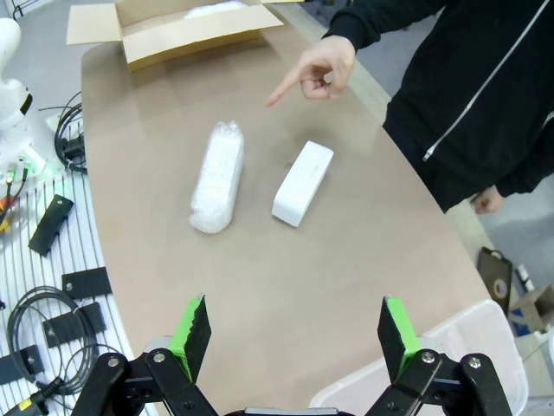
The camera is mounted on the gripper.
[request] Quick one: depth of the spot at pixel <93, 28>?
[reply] It's 21.8 in away.
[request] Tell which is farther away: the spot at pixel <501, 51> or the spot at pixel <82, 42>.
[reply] The spot at pixel <82, 42> lies farther out.
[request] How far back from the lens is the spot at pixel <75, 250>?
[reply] Close to 23.6 in.
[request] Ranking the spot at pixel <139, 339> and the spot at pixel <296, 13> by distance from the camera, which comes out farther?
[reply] It's the spot at pixel <296, 13>.
